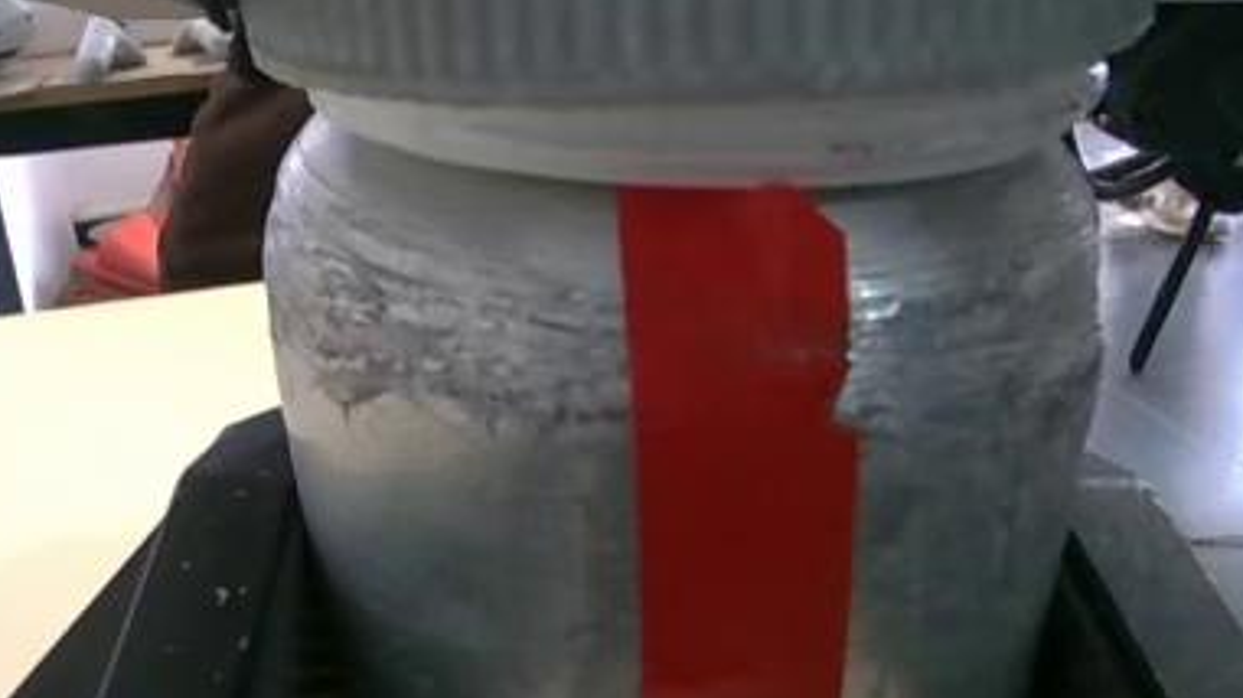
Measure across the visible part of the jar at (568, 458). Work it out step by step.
True size ≈ 4.1 cm
Opposite edges: (295, 458), (1074, 458)
Apparent size = 1074 - 295 = 779 px
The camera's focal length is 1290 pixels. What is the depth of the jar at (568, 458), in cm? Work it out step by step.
Depth = focal length × true size / apparent size = 1290 × 4.1 / 779 = 6.8 cm
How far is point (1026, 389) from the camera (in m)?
0.061
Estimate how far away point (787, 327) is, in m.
0.057
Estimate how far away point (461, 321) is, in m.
0.060
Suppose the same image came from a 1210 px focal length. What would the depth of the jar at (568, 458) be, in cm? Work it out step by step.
Depth = focal length × true size / apparent size = 1210 × 4.1 / 779 = 6.4 cm
